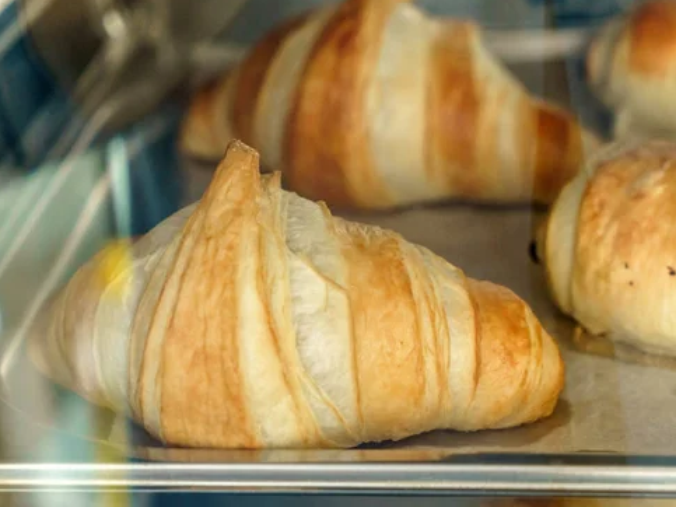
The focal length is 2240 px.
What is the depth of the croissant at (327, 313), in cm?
67.1
